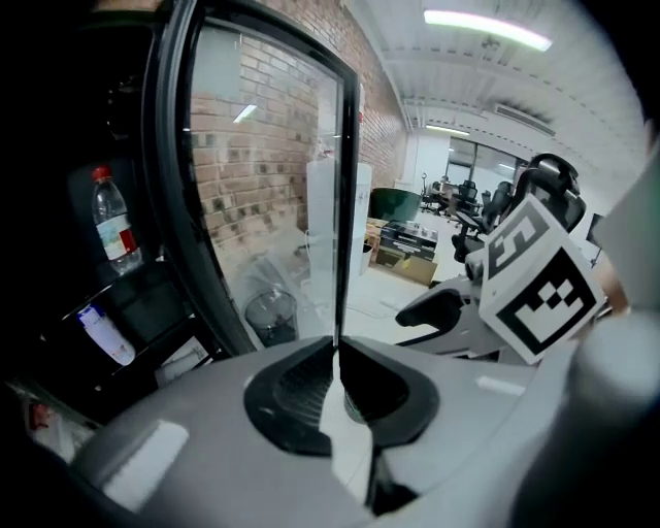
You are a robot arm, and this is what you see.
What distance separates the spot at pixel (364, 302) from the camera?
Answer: 1.041m
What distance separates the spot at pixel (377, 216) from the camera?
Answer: 2.074m
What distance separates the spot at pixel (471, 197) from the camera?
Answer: 2.896m
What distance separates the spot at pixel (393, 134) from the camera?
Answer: 2.304m
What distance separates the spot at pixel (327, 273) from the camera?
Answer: 0.476m
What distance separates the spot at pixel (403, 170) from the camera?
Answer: 3.961m
